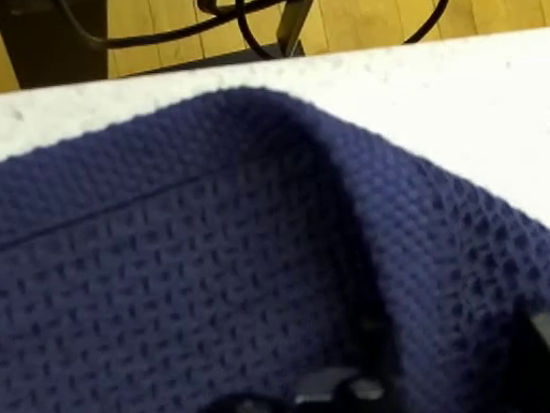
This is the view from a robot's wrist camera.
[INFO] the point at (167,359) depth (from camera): 157 mm.
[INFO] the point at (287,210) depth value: 164 mm.
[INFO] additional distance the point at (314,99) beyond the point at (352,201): 29 mm.
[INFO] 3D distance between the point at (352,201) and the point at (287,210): 16 mm.
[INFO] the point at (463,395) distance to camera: 150 mm.
